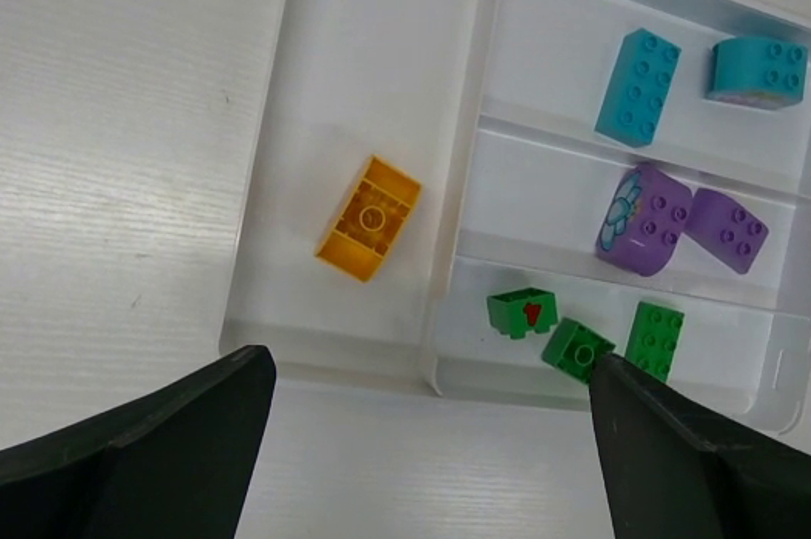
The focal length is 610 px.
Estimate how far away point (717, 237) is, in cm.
39.7
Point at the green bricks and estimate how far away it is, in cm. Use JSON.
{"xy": [654, 339], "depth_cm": 40.1}
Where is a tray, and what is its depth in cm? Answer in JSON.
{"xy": [389, 43], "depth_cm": 34.4}
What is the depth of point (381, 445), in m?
0.37
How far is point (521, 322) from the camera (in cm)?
35.1
